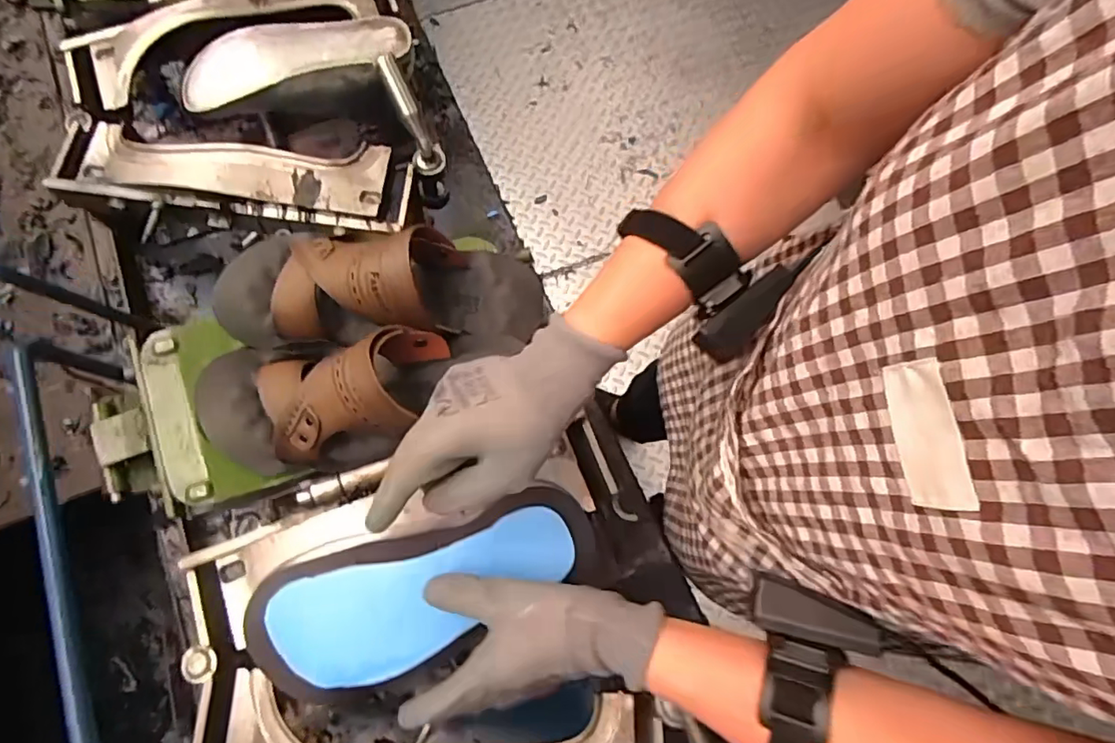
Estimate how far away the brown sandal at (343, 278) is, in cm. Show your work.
Edge pixels: (213, 291), (544, 291)
Actual size: about 28.8 cm
Size in the image = 544 - 213 = 331 px
Focal length: about 550 px
Distance from the camera = focal length * actual size / size in the image = 550 * 28.8 / 331 = 47.9 cm
